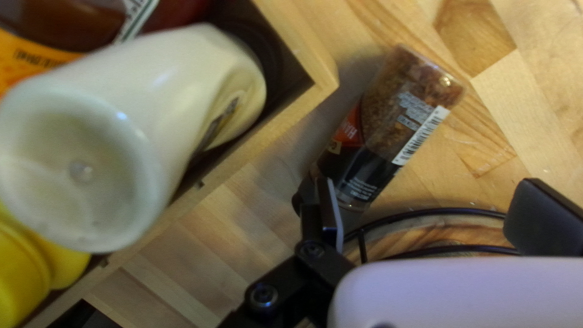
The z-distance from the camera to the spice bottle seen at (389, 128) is 6 inches.
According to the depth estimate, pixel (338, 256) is 4 inches from the camera.
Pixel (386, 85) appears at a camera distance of 6 inches.
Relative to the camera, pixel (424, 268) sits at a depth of 3 inches.
